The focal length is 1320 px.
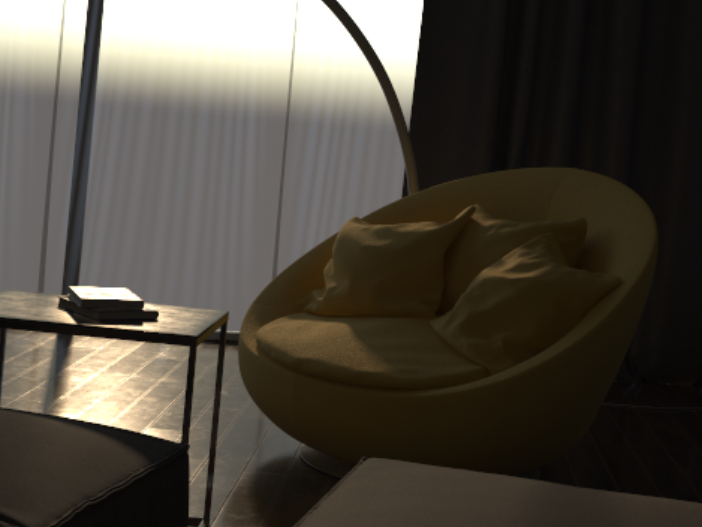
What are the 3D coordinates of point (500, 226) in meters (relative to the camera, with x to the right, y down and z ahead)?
(0.50, -0.12, 4.41)

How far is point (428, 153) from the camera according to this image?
19.6 feet

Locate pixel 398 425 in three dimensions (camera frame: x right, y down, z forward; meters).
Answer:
(0.14, 0.46, 3.78)

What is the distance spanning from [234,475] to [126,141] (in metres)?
2.64

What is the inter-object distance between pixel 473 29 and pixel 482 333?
7.69ft

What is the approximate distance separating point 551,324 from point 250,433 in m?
1.24

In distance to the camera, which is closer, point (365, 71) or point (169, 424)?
point (169, 424)

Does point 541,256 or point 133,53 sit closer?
point 541,256

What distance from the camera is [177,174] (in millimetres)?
6329

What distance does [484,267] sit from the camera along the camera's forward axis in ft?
14.2

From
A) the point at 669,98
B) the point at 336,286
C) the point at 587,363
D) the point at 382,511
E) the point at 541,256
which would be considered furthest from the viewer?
the point at 669,98

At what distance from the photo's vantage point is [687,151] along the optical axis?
5.97 metres

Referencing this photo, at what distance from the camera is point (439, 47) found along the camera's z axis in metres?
5.93

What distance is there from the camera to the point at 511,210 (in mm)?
4734

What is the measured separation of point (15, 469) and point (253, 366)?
1.96 meters

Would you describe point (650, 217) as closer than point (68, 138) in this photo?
Yes

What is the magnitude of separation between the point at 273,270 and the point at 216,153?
62 cm

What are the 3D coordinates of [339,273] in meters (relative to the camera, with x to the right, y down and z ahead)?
(-0.04, 0.03, 4.57)

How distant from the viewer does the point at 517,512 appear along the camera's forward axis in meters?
2.28

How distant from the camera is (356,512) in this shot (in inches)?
91.7

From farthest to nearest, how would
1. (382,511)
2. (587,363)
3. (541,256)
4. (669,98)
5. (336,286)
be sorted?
(669,98) → (336,286) → (541,256) → (587,363) → (382,511)

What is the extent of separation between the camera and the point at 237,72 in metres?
6.29

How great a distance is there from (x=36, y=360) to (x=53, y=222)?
96 centimetres
